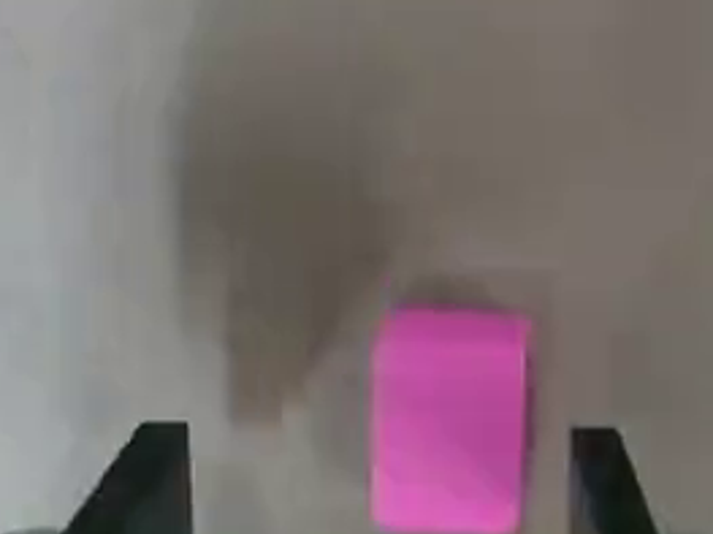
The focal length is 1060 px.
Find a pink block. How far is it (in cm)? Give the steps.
Position in the image: (448, 364)
Edges: (373, 420), (525, 426)
Apparent size = √((525 - 373)² + (426 - 420)²) = 152 px
True size ≈ 2.2 cm
Distance = focal length · true size / apparent size = 1060 · 2.2 / 152 = 15.3 cm
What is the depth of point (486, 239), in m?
0.16
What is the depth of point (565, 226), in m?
0.16
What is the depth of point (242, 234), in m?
0.17
